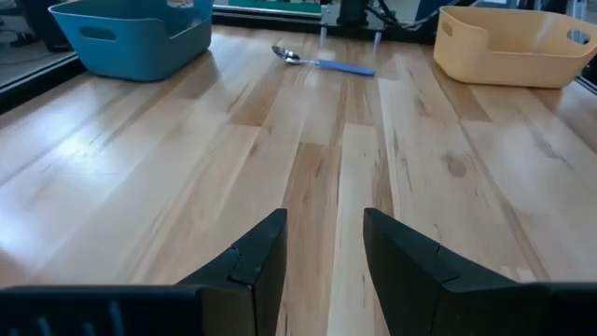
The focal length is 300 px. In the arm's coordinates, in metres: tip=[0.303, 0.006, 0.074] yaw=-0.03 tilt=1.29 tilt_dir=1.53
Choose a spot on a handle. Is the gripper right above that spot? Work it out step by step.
Handle: at (328, 64)
Going straight down, the gripper lands: below the image
Offset right in the image ≈ 0.035 m
Offset up in the image ≈ 0.400 m
Image right, in the arm's axes = (cos(yaw), sin(yaw)) = (cos(-0.03), sin(-0.03)) = (1.000, -0.030)
Image up, in the arm's axes = (-sin(yaw), cos(yaw)) = (0.030, 1.000)
Move = offset right × image right + offset up × image up = 0.035 × (1.000, -0.030) + 0.400 × (0.030, 1.000) = (0.047, 0.399) m
New position = tip + move = (0.303, 0.006) + (0.047, 0.399) = (0.350, 0.405) m
Distance to move = √(0.047² + 0.399²) = 0.402 m
Lined up (within 0.02 m)? 0.402 ≥ 0.02, so no
